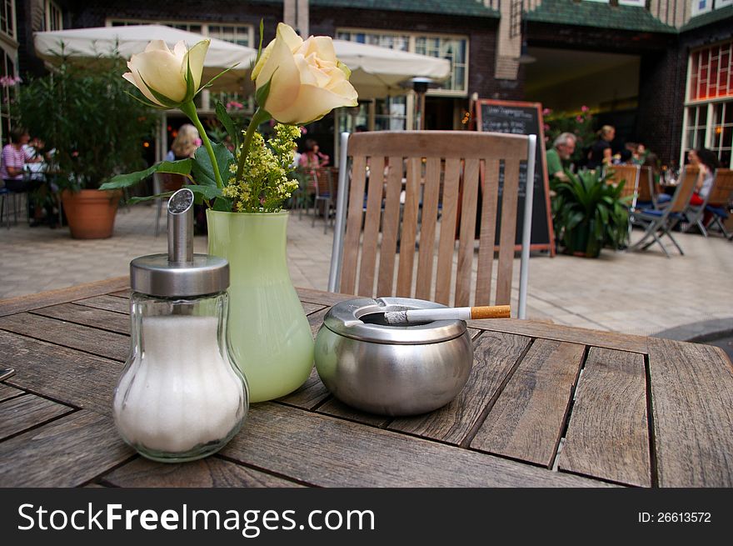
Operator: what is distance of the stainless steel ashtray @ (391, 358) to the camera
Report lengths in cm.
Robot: 56.0 centimetres
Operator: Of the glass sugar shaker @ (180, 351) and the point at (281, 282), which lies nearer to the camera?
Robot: the glass sugar shaker @ (180, 351)
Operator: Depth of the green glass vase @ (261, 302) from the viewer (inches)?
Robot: 22.6 inches
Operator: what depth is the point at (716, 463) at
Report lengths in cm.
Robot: 53.2 centimetres
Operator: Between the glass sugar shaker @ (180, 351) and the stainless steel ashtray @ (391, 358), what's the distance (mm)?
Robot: 135 millimetres
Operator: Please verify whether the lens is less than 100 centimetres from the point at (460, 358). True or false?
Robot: true
